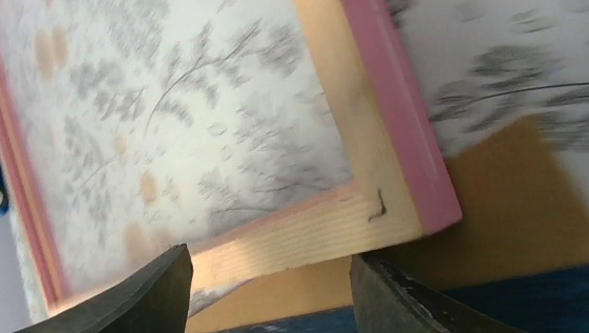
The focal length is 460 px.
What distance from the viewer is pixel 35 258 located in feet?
1.443

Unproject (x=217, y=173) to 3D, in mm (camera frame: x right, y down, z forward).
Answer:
(-35, 4, 206)

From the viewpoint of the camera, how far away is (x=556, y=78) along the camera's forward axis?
105mm

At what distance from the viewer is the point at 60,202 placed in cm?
39.0

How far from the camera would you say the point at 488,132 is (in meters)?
0.117

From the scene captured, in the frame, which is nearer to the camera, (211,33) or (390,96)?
(390,96)

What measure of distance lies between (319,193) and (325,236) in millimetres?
22

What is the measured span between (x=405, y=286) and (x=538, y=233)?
35 millimetres

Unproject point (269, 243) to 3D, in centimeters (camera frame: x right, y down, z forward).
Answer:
(-1.0, 2.9, 17.1)

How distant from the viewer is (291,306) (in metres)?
0.179

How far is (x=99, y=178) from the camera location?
1.020 ft

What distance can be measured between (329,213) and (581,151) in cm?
6.8

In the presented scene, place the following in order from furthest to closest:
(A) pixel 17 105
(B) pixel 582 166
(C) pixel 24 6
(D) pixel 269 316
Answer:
1. (A) pixel 17 105
2. (C) pixel 24 6
3. (D) pixel 269 316
4. (B) pixel 582 166

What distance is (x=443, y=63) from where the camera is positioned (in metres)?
0.123

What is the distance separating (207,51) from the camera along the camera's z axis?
0.643 ft

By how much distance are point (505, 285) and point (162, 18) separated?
0.185m

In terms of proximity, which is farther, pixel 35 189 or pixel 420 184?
pixel 35 189

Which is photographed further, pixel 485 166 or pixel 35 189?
pixel 35 189

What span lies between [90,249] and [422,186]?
31.2 centimetres

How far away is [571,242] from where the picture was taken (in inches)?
4.11

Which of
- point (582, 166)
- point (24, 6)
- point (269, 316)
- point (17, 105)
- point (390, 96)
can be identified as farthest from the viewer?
point (17, 105)

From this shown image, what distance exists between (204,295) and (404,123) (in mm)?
153

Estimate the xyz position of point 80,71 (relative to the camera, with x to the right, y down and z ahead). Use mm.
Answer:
(-144, -63, 301)
